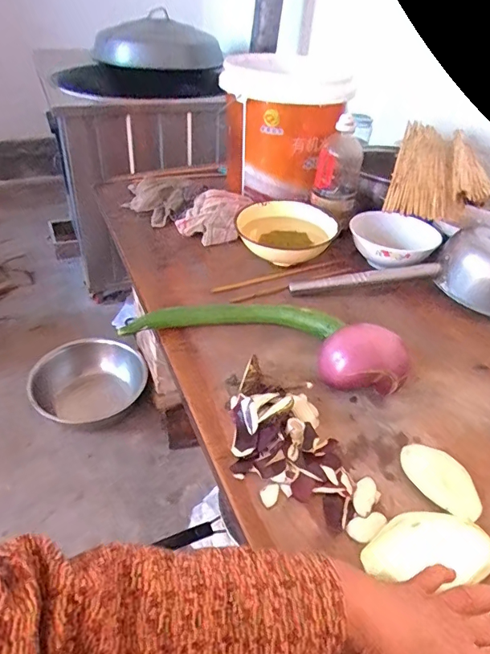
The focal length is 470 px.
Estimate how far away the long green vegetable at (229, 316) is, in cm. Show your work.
Edge pixels: (127, 322), (342, 326)
Real span ≈ 31.2 cm
Span in the image = √((342 − 127)² + (326 − 322)²) = 215 px
Depth = focal length × real span ÷ span in the image = 470 × 31.2 ÷ 215 = 68.2 cm
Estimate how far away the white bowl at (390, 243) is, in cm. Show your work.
Edge pixels: (353, 242), (442, 237)
Real span ≈ 15.8 cm
Span in the image = √((442 − 353)² + (242 − 237)²) = 89 px
Depth = focal length × real span ÷ span in the image = 470 × 15.8 ÷ 89 = 83.4 cm
